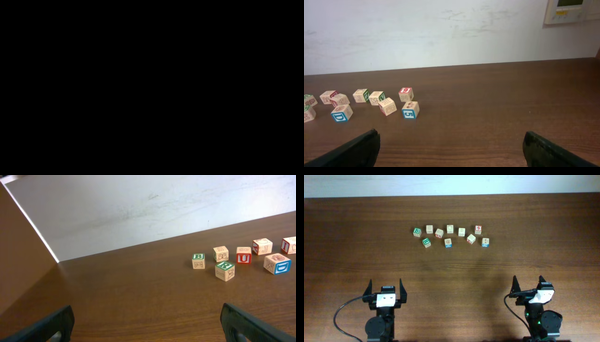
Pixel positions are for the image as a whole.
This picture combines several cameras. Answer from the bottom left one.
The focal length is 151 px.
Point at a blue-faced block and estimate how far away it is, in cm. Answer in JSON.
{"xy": [277, 263], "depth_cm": 29.9}
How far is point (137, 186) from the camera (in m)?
0.534
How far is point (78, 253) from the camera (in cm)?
69.9
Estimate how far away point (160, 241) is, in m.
0.610
